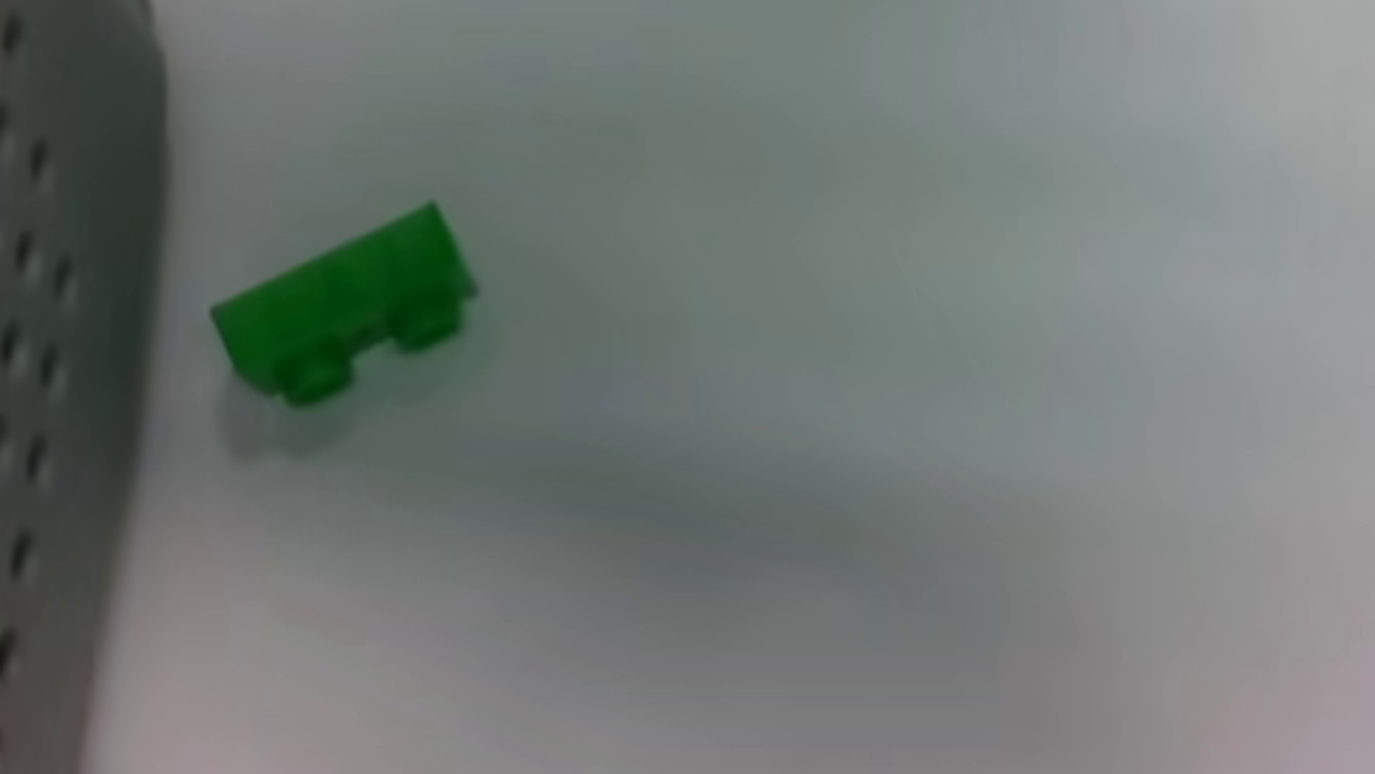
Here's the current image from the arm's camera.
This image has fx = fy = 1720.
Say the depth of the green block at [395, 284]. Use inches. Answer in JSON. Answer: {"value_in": 8.5}
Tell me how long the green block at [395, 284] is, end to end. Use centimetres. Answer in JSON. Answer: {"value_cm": 3.1}
